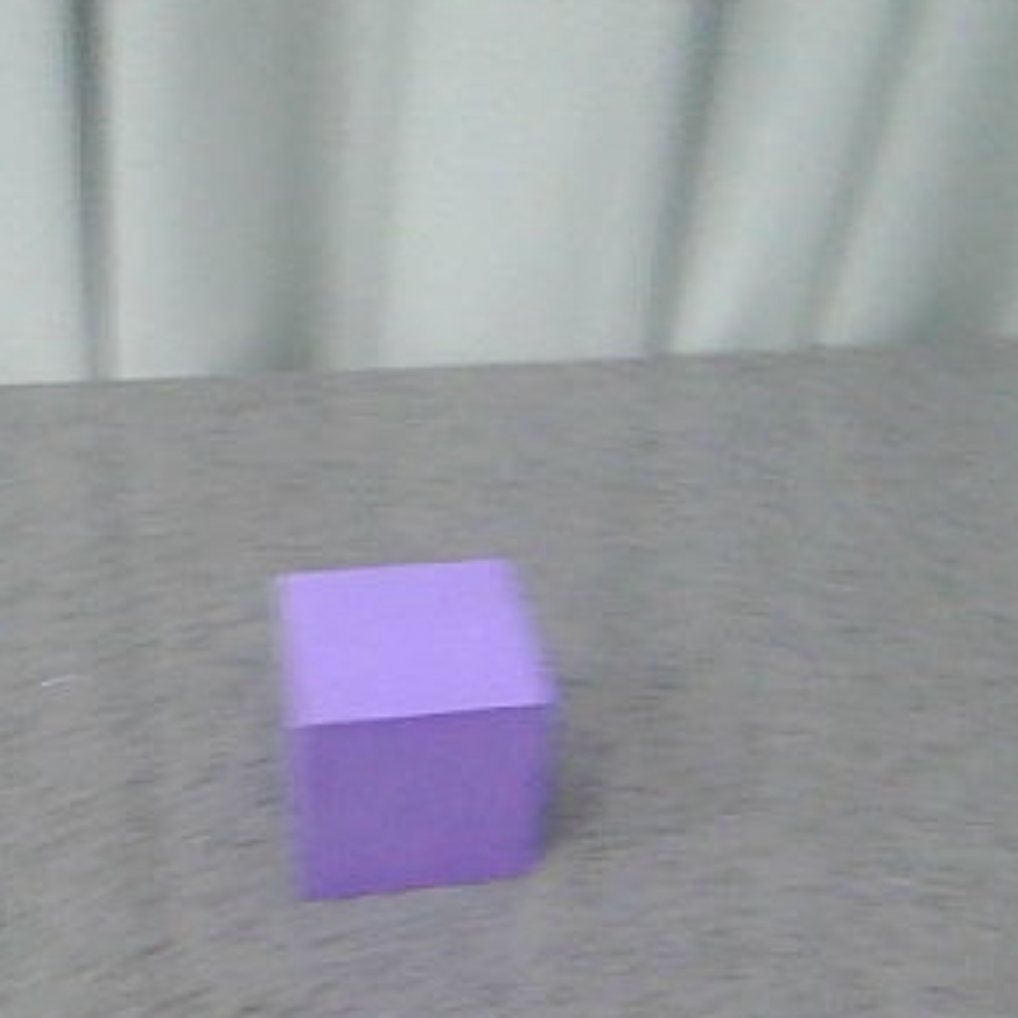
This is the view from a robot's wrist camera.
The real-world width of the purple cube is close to 2.5 inches.
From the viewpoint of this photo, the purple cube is 16.0 inches away.
